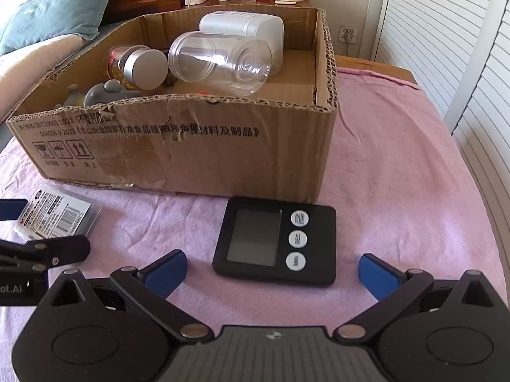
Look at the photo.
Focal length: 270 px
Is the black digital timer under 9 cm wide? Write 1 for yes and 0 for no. 1
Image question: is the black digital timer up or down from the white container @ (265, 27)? down
